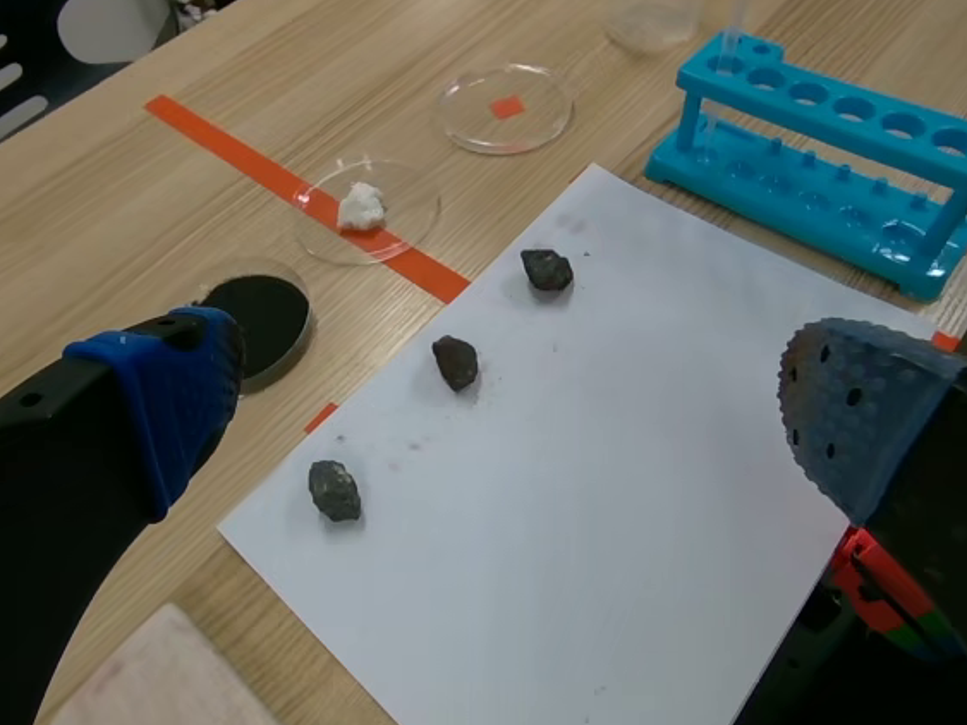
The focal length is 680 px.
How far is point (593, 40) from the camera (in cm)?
50.0
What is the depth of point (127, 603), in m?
0.295
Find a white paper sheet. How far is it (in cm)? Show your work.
Location: (591, 543)
Opposite edges: (454, 304), (777, 642)
Span in pixels = sqrt((777 - 454)^2 + (642 - 304)^2) = 468 px
Real span ≈ 21.2 cm
Depth = focal length * real span / span in pixels = 680 * 21.2 / 468 = 30.8 cm
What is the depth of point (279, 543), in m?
0.302
